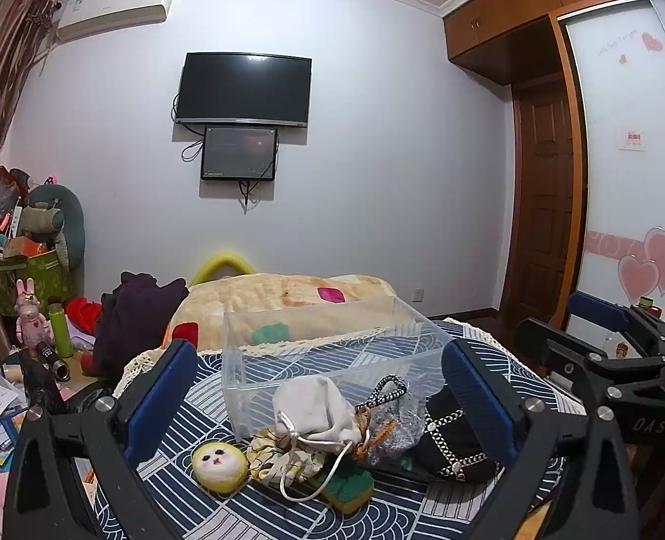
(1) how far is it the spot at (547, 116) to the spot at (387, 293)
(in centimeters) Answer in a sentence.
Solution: A straight line from the spot at (547, 116) to the spot at (387, 293) would be 200.6 cm long.
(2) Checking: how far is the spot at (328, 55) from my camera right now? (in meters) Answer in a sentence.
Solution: Measured from the camera, the spot at (328, 55) is 1.474 m away.
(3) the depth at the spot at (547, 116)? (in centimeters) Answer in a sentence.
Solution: The estimated depth of the spot at (547, 116) from the camera is 157.9 cm.
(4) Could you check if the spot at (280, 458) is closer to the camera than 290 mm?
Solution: Yes
